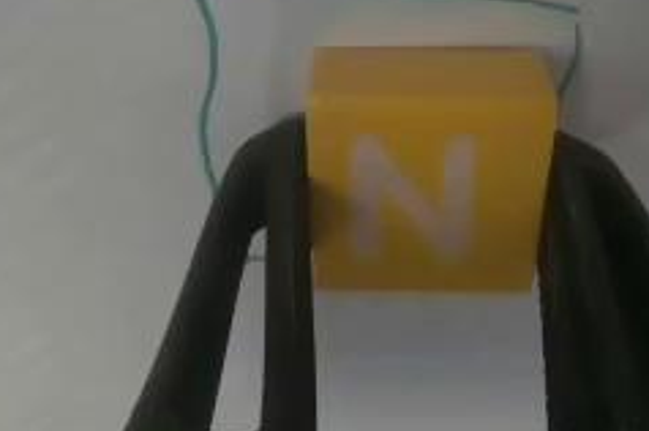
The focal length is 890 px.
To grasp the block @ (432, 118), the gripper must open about 3 cm.
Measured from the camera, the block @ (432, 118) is 11 cm away.
